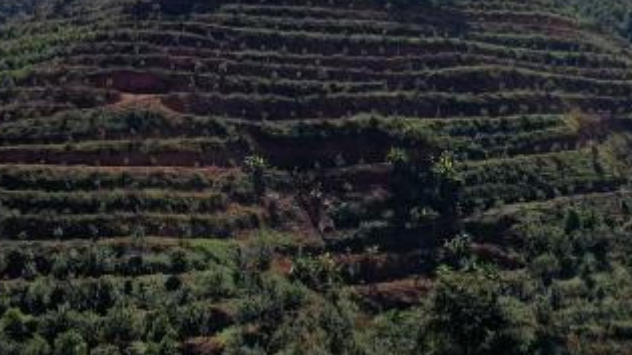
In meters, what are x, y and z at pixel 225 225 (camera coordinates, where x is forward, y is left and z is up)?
(50.26, 5.46, -2.93)

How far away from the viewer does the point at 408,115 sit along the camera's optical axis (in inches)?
2485

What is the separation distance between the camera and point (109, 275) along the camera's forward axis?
44.5 m

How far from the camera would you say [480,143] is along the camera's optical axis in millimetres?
60612

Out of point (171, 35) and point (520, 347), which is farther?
point (171, 35)

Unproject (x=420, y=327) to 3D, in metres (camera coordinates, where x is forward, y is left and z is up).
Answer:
(40.11, -5.14, -7.38)

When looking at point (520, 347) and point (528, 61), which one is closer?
point (520, 347)

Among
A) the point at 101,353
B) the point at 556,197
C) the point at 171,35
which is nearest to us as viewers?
the point at 101,353

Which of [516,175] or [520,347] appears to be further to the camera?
[516,175]

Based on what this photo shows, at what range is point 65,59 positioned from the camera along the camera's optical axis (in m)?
65.1

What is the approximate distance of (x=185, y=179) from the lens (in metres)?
52.8

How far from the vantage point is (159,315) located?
4045cm

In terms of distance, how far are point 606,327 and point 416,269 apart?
38.4ft

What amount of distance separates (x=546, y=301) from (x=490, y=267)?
14.8ft

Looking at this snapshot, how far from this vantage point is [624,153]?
211ft

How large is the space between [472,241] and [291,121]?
659 inches

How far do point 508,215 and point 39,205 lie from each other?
2939 cm

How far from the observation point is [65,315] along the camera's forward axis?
4039 centimetres

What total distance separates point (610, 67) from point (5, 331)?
5821 cm

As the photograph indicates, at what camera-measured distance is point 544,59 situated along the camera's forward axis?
7407 centimetres

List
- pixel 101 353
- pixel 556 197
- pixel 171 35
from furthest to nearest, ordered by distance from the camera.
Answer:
pixel 171 35, pixel 556 197, pixel 101 353

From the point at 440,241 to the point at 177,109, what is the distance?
2147 centimetres

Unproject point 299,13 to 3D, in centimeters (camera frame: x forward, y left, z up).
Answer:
(7422, 140, 1487)
